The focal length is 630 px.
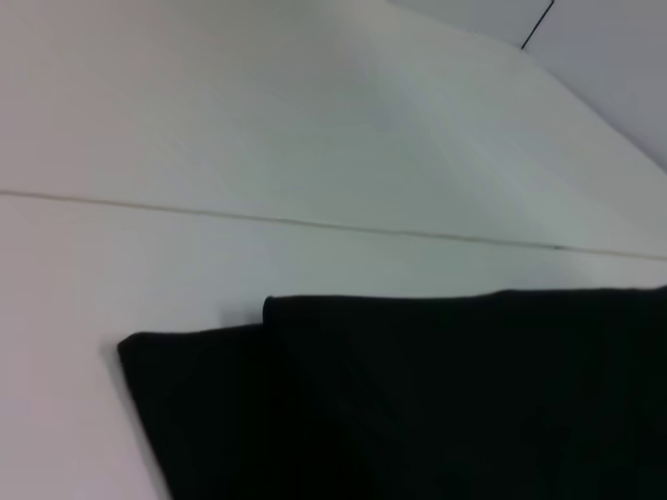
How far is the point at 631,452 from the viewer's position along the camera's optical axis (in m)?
0.345

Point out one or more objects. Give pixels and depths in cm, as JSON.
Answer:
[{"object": "shirt", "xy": [438, 407], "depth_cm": 29.7}]

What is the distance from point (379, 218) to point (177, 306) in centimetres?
19.6

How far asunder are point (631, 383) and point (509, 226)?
7.23 inches

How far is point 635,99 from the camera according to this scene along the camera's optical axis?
0.997 metres

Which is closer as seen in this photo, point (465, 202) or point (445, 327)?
point (445, 327)

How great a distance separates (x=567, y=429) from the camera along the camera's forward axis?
33.4 cm

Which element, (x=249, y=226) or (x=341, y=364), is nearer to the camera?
(x=341, y=364)

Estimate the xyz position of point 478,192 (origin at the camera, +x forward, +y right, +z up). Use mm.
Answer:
(574, 137, 56)

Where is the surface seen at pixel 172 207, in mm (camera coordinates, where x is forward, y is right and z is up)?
(357, -86, 26)

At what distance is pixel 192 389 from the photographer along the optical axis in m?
0.262

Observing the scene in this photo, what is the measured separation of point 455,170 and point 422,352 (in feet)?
0.985

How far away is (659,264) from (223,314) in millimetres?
508

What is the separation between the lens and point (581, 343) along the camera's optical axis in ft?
1.342

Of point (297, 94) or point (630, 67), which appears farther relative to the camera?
point (630, 67)

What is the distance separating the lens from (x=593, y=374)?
388 mm

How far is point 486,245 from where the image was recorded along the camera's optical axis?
49.8cm

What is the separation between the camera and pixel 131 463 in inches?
9.17
